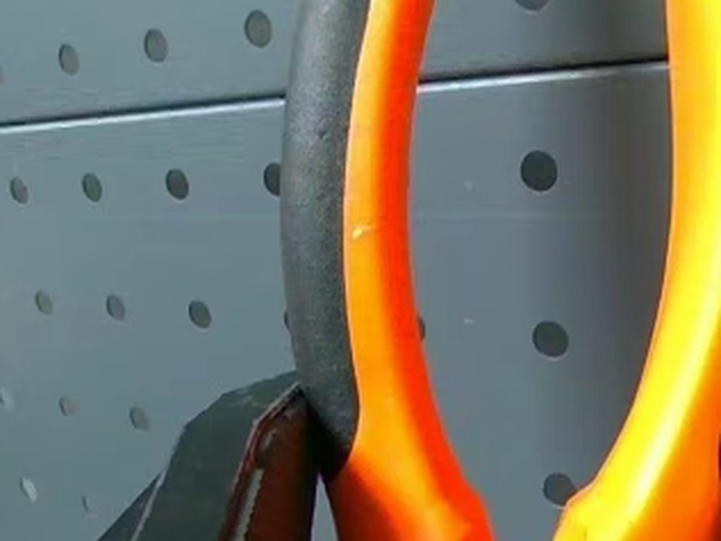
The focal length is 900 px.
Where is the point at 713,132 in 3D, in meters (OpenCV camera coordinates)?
(0.032, -0.013, 0.080)

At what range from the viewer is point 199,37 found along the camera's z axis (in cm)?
15.8

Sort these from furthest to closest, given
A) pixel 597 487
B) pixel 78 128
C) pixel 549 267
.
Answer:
pixel 78 128, pixel 549 267, pixel 597 487

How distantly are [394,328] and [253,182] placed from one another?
8.2 cm

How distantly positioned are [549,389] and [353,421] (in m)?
0.061

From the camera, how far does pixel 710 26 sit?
81 millimetres

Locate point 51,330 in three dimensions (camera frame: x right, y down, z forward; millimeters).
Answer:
(-68, 14, 203)

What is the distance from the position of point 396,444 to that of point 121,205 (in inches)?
4.48

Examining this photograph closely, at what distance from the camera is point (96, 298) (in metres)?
0.192

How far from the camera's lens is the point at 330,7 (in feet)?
0.278

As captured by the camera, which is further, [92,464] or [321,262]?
[92,464]

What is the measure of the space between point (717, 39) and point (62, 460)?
181mm

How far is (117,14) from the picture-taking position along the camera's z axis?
16.8 centimetres

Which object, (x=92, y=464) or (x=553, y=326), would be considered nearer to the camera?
(x=553, y=326)

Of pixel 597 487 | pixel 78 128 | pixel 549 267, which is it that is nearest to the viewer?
pixel 597 487

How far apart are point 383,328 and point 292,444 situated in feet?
0.045

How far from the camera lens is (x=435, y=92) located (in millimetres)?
136

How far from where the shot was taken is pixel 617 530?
77mm

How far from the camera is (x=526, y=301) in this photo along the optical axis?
134 millimetres

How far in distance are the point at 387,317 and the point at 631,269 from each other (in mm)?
54

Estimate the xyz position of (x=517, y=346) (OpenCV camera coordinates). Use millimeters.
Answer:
(24, 12, 137)

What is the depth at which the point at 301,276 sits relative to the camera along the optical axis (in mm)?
85
